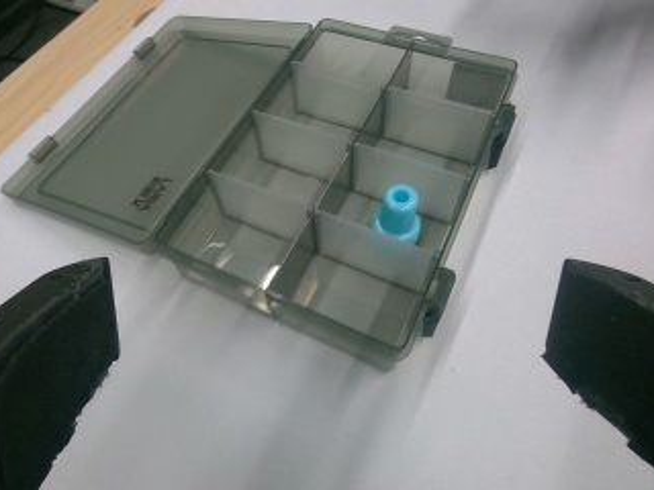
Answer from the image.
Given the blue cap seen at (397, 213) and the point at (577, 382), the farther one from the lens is the blue cap seen at (397, 213).
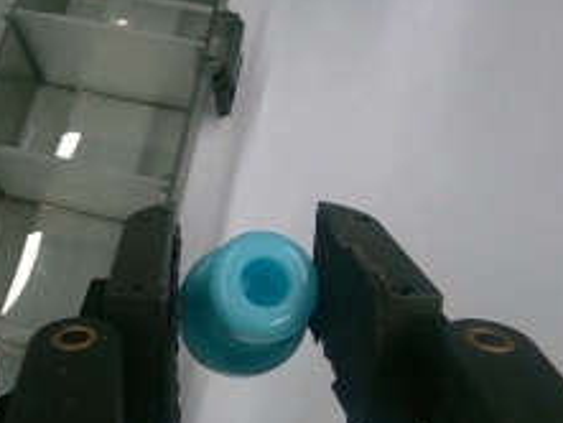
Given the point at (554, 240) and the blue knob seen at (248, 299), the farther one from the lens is the point at (554, 240).
